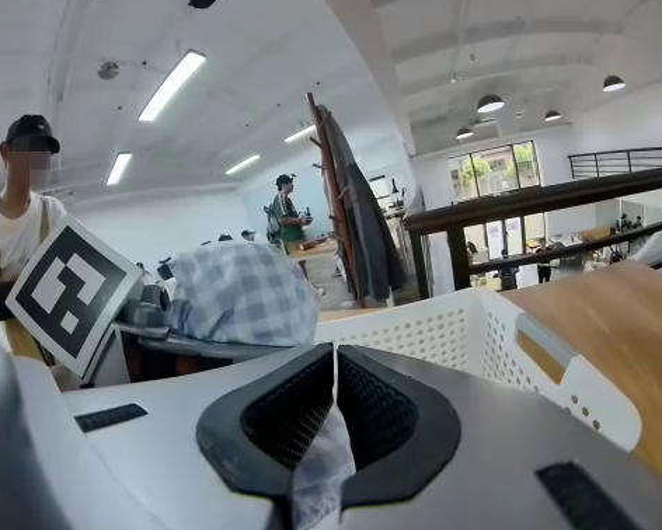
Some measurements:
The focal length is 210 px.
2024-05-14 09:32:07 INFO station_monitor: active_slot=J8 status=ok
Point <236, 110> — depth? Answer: Around 3.41 metres.
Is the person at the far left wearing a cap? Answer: Yes, a dark cap.
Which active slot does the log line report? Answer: The active slot is J8.
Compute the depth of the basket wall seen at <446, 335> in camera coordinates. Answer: I'd estimate 0.27 metres.
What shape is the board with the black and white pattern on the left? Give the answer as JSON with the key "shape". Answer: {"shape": "square"}
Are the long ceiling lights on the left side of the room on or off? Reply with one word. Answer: On
